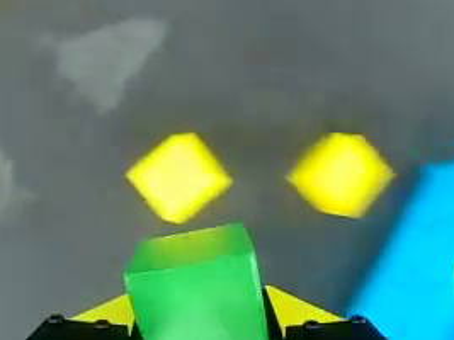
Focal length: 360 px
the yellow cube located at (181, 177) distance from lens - 160mm.
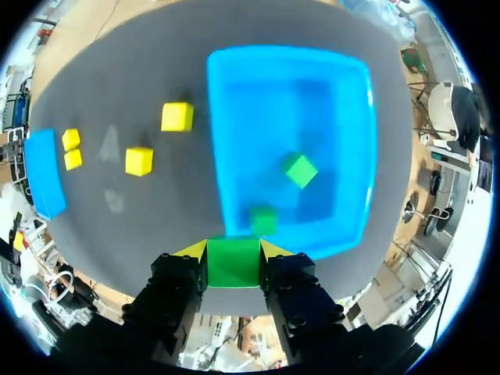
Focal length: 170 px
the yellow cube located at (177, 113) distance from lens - 169mm.
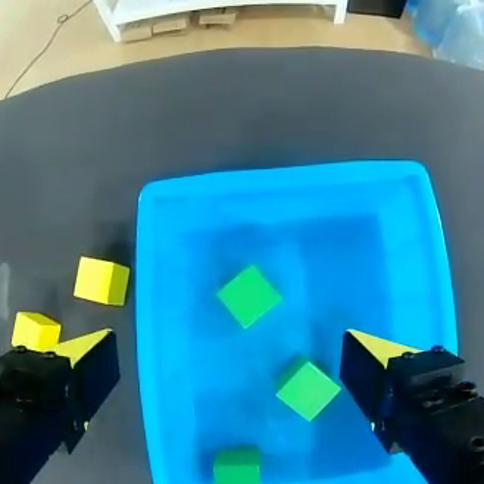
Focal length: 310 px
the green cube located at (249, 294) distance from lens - 183mm.
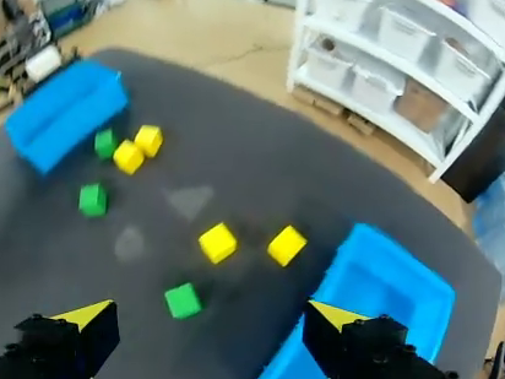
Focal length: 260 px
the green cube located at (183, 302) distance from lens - 260mm.
